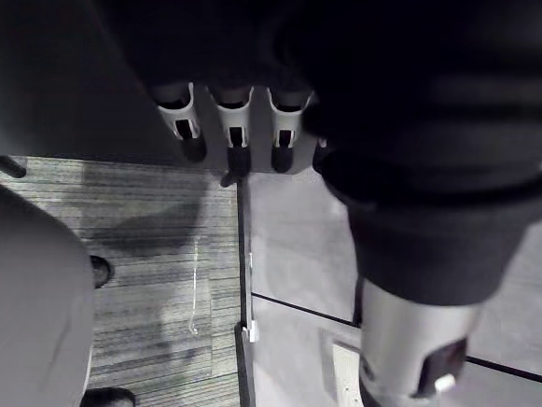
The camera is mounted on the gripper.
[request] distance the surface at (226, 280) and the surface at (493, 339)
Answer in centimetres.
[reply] roughly 48.0 cm
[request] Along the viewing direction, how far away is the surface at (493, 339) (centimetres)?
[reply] roughly 20.0 cm
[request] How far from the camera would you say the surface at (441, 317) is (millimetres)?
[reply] roughly 69 mm
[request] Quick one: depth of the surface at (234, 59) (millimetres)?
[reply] roughly 69 mm
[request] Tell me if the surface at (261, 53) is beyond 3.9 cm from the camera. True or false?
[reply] true
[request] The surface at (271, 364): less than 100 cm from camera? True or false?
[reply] true
